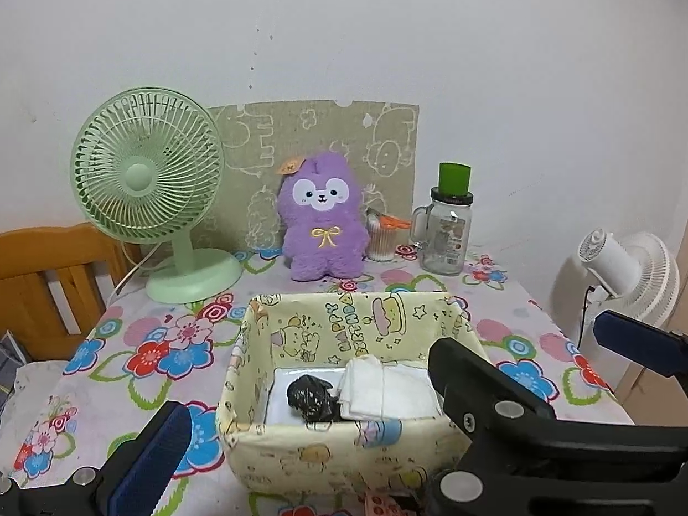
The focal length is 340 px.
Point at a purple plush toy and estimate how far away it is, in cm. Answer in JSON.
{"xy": [319, 201], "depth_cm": 51.8}
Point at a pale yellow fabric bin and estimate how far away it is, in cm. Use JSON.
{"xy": [313, 329], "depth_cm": 32.7}
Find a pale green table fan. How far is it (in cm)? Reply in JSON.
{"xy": [147, 156], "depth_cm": 33.3}
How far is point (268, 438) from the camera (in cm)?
18.8
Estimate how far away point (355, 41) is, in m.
0.458
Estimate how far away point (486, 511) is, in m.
0.046
